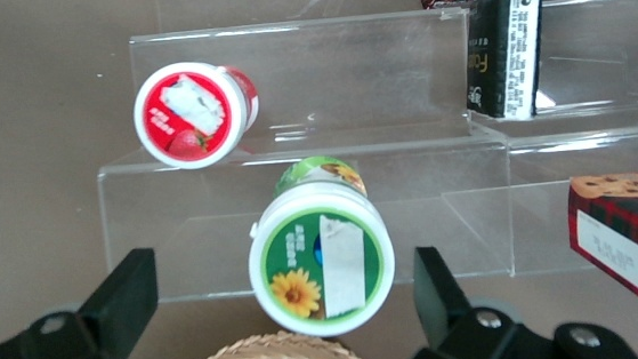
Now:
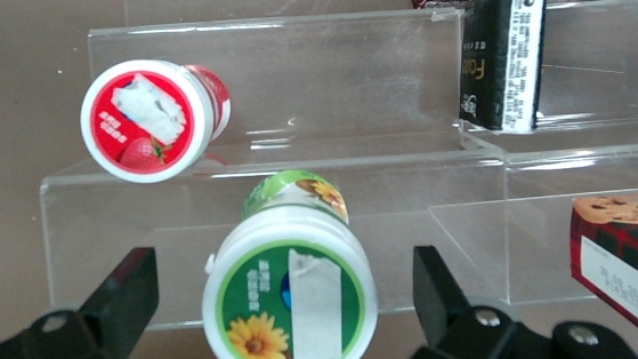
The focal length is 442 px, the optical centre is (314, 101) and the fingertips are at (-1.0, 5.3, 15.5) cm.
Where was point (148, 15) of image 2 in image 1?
[179, 21]
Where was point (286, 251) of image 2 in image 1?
[317, 217]
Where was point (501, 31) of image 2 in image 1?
[501, 28]
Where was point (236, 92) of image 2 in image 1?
[263, 89]
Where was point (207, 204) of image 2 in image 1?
[240, 188]
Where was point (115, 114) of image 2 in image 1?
[164, 110]
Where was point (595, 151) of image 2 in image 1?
[591, 134]
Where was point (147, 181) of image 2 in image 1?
[192, 167]
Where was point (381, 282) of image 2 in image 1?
[397, 254]
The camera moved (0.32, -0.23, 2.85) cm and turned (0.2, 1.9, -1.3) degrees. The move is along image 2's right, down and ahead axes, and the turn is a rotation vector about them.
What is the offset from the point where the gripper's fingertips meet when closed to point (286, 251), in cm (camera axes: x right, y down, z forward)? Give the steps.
In image 1: (317, 217)
Lens distortion: small
Without the rotation = (317, 217) rotated by (-0.2, -1.9, 1.3) degrees = (300, 219)
Parallax in y = 219 - 251 = -32 px
Pixels from centre = 219 - 101 = 118 px
Depth = (focal length * move down - pixels from centre * move ahead) / parallax = (442 * (-0.23) - 118 * 2.85) / (-32) = (-101.66 - 336.3) / (-32) = -437.96 / (-32) = 13.7 cm
Right of the camera = (x - centre x) * depth / focal length = (286 - 314) * 13.7 / 442 = -0.9 cm
Down from the camera = (y - centre y) * depth / focal length = (251 - 101) * 13.7 / 442 = 4.6 cm
From the fingertips = (right, down, depth) - fingertips = (-0.9, 4.6, 13.7) - (-1.0, 5.3, 15.5) = (0.1, -0.7, -1.8) cm
Is that point where the fingertips would close? yes
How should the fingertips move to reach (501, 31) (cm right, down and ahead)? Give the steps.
In image 1: (501, 28)
Lens distortion: small
Without the rotation = (501, 28) rotated by (-0.2, -1.9, 1.3) degrees = (485, 35)
Parallax in x = 485 - 501 = -16 px
Pixels from centre = 485 - 314 = 171 px
Depth = (focal length * move right - pixels from centre * move ahead) / parallax = (442 * 0.32 - 171 * 2.85) / (-16) = (141.44 - 487.35) / (-16) = -345.91 / (-16) = 21.6 cm
Right of the camera = (x - centre x) * depth / focal length = (501 - 314) * 21.6 / 442 = 9.1 cm
Down from the camera = (y - centre y) * depth / focal length = (31 - 101) * 21.6 / 442 = -3.4 cm
From the fingertips = (right, down, depth) - fingertips = (9.1, -3.4, 21.6) - (-1.0, 5.3, 15.5) = (10.1, -8.7, 6.1) cm
Is that point where the fingertips would close? no
